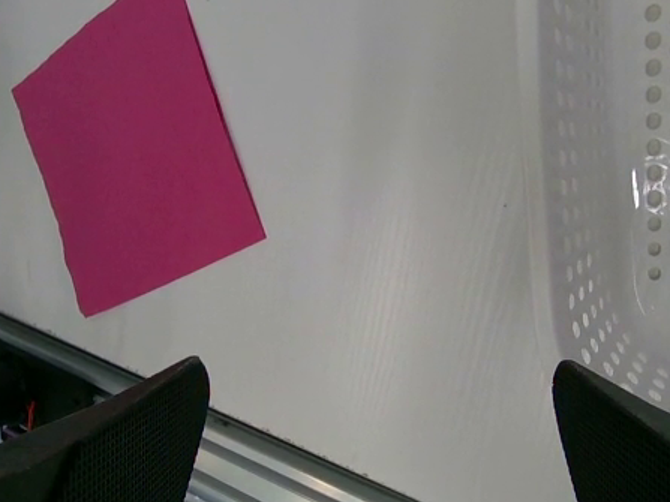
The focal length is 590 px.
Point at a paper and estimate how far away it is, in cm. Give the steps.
Position in the image: (123, 123)
Opposite edges: (88, 24), (175, 280)
Span in pixels = √((175 − 88)² + (280 − 24)²) = 270 px
Real span ≈ 20.0 cm
Depth = focal length × real span ÷ span in pixels = 590 × 20.0 ÷ 270 = 43.7 cm
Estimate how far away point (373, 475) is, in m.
0.38
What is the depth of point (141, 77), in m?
0.41
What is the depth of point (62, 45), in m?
0.45
